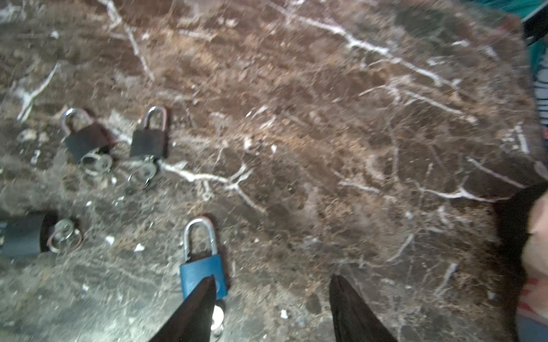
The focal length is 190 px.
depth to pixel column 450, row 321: 7.7 in
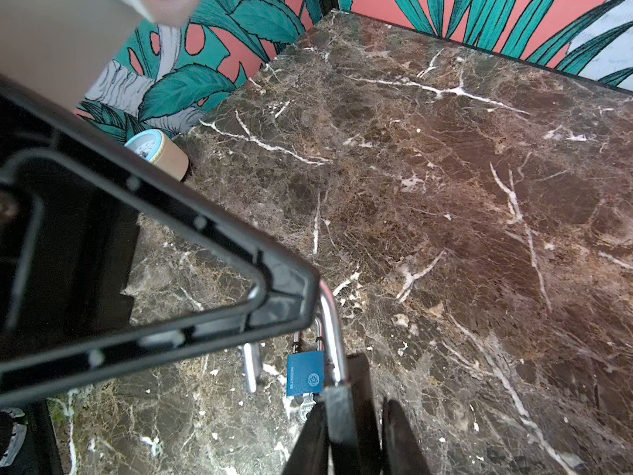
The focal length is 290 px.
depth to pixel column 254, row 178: 17.5 in
